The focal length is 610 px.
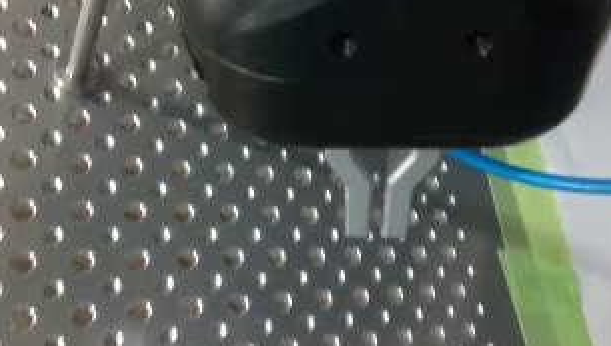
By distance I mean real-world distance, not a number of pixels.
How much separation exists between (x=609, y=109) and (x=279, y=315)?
32.0cm

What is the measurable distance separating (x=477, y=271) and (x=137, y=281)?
17.8cm

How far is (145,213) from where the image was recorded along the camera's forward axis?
0.827 ft

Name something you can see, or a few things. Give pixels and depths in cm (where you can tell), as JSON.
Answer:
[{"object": "cable", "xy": [601, 183]}, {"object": "upright post", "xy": [95, 3], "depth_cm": 22.0}]

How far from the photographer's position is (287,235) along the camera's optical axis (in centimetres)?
27.8

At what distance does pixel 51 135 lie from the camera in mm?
249

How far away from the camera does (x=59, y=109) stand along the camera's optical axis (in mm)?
255

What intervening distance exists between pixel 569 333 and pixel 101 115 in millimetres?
269

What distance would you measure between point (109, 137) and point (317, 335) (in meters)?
0.12

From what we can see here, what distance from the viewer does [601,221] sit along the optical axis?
0.39 m

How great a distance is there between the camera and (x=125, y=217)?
24.8cm

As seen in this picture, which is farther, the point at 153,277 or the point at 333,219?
the point at 333,219

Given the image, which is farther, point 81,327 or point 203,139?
point 203,139

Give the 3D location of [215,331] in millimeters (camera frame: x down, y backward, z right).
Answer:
(64, -244, -36)

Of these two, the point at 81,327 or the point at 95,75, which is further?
the point at 95,75

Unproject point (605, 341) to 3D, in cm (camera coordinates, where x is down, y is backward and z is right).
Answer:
(9.8, -34.7, 17.5)

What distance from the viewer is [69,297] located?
226 millimetres

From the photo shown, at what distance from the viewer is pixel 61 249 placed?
232 mm
